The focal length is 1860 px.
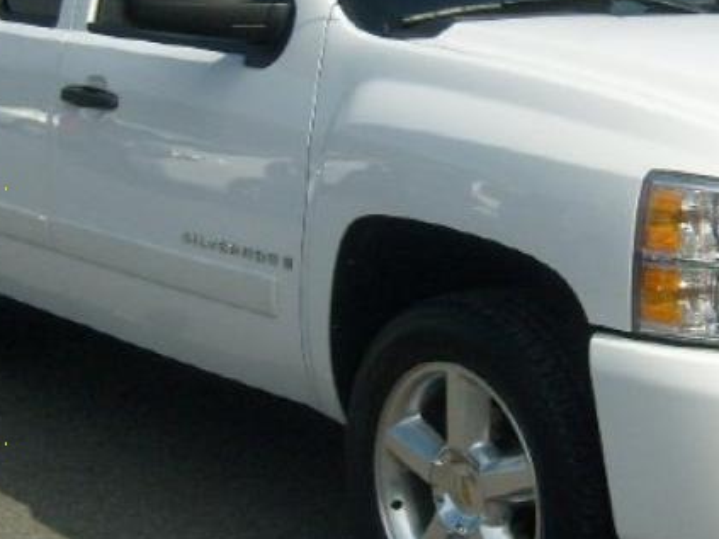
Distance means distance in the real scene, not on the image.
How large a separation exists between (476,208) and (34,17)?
222 cm

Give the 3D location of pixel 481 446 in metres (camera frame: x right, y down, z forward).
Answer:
(0.26, 0.38, 4.00)

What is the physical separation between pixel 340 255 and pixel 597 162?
33.7 inches

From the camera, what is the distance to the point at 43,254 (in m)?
5.50

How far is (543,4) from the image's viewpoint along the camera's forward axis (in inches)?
180

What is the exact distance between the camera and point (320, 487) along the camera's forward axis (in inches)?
216

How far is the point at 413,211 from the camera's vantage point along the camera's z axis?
403 cm

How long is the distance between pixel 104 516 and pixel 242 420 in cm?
104

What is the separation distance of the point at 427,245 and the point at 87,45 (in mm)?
1519

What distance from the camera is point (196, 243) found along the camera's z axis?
15.7ft

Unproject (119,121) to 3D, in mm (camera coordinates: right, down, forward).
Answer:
(-637, -396, 5029)

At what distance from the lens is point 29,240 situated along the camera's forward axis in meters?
5.55

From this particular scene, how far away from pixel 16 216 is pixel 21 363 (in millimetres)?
1632

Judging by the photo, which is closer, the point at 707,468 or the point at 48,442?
the point at 707,468

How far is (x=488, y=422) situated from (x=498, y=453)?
2.7 inches

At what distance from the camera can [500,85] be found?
393 centimetres

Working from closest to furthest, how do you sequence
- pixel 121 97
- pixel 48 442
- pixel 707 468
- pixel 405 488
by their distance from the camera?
pixel 707 468 → pixel 405 488 → pixel 121 97 → pixel 48 442

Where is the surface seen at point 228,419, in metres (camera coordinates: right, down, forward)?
(-0.43, 0.50, 6.27)

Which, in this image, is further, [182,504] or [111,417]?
[111,417]

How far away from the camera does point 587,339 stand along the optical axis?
147 inches

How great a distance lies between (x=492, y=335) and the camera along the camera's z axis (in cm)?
382

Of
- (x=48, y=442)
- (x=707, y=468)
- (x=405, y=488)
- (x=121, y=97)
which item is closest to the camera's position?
(x=707, y=468)

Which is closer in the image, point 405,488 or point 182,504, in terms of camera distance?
point 405,488
